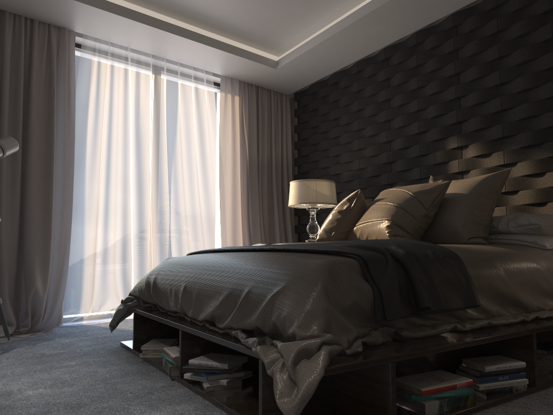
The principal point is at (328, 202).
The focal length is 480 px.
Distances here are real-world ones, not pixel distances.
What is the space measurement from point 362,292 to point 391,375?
0.98 feet

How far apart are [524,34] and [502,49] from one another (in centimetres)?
17

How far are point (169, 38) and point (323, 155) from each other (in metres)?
1.94

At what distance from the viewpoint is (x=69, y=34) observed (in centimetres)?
410

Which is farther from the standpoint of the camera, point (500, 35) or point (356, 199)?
point (500, 35)

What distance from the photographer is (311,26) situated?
4448 millimetres

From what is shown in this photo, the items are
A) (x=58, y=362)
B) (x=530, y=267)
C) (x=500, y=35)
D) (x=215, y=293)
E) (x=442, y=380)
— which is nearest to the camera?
(x=442, y=380)

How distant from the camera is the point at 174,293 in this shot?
2.40m

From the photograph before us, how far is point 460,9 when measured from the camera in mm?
3889

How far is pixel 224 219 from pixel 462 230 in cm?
297

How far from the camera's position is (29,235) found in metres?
3.62

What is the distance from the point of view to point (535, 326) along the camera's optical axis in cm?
206

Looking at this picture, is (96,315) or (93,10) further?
(96,315)

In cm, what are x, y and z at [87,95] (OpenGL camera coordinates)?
(-212, 94, -417)

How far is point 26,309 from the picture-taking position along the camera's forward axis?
3.59 meters

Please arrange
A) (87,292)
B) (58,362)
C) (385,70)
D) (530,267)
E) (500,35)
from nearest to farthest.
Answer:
(530,267) < (58,362) < (500,35) < (87,292) < (385,70)

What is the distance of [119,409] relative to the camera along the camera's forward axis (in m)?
1.82

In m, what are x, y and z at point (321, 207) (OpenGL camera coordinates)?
(-0.07, -0.04, -4.69)

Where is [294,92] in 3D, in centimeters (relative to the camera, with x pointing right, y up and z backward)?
(-42, 133, -573)

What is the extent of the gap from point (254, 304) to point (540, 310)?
1452 millimetres

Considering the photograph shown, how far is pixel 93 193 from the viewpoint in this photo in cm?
412

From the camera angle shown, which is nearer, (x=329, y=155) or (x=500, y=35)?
(x=500, y=35)

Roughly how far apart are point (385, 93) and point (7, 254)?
3361 millimetres
